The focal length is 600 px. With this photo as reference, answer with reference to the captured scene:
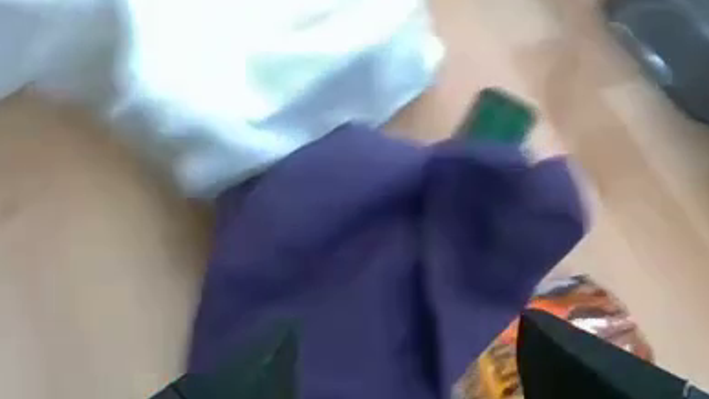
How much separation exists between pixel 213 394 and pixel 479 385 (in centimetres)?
20.4

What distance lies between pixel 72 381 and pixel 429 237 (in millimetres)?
169

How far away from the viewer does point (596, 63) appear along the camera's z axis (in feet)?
1.312

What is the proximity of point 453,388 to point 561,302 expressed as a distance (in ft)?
0.292

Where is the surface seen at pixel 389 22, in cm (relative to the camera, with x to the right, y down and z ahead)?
(1.6, -8.2, 28.3)

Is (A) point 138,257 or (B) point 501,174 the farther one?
(A) point 138,257

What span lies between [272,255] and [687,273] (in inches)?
9.71

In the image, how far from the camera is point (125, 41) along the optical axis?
0.785ft

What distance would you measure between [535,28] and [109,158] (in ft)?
0.926

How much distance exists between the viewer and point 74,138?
12.21 inches

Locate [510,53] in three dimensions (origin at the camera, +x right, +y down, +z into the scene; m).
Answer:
(0.101, -0.094, 0.390)

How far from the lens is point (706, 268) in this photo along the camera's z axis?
13.43 inches

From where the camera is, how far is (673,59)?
383 mm

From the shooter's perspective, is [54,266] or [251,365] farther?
[54,266]

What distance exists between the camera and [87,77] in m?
0.289

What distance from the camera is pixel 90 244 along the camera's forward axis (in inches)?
11.27

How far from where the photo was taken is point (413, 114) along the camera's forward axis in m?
0.354

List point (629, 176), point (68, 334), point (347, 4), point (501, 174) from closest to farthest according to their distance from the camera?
point (501, 174), point (68, 334), point (347, 4), point (629, 176)

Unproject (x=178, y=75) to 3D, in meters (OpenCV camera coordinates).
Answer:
(-0.067, -0.047, 0.232)

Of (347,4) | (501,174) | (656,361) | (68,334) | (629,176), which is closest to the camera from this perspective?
(656,361)

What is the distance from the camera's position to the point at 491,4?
40.8 cm

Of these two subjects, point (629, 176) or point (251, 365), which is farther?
point (629, 176)

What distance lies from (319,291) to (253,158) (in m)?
0.063
